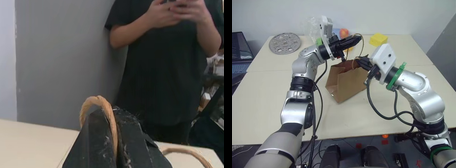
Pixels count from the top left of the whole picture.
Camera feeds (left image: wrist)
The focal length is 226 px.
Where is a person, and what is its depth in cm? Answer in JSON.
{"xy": [167, 46], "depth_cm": 87.6}
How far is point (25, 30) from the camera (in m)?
0.929
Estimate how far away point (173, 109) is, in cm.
92.5
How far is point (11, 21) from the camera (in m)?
0.859
